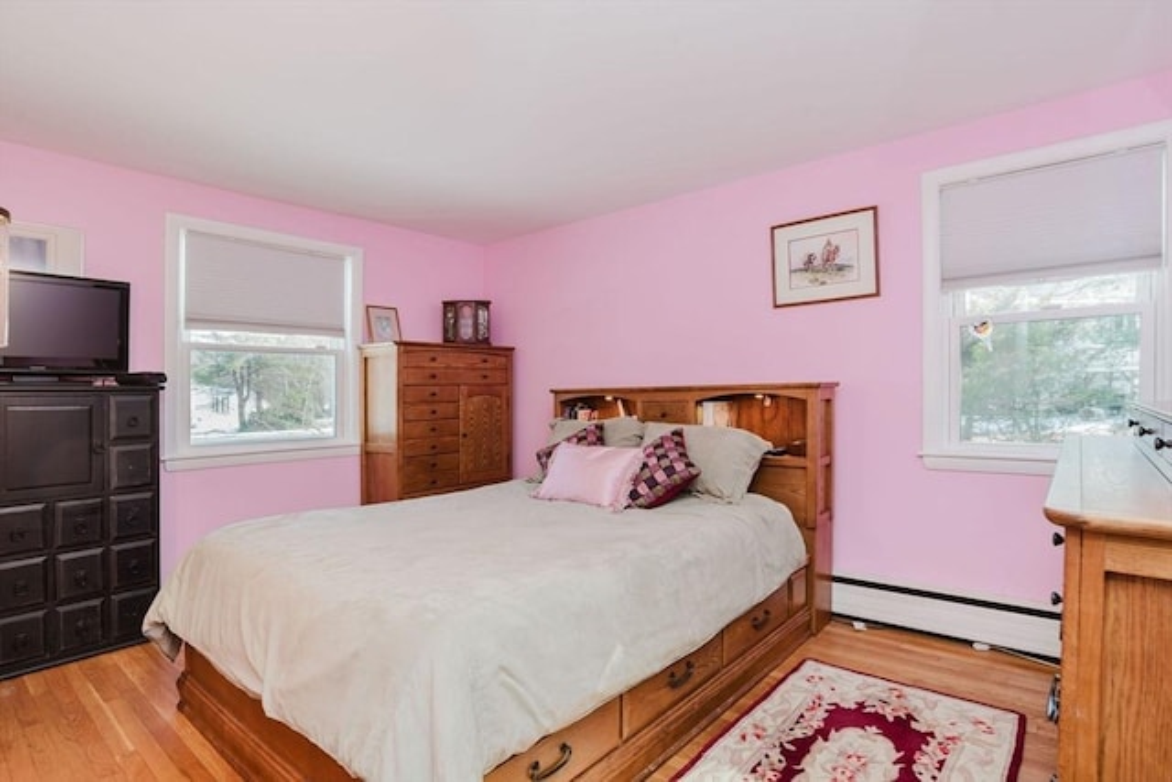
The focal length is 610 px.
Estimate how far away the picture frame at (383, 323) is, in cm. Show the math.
Endpoints: (383, 306), (383, 342)
Real span ≈ 26.3 cm
Span in the image = 342 - 306 = 36 px
Depth = focal length · real span / span in the image = 610 · 26.3 / 36 = 445.6 cm
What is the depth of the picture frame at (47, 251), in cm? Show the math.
Endpoints: (10, 244), (85, 252)
Real span ≈ 37.9 cm
Span in the image = √((85 - 10)² + (252 - 244)²) = 75 px
Depth = focal length · real span / span in the image = 610 · 37.9 / 75 = 308.3 cm
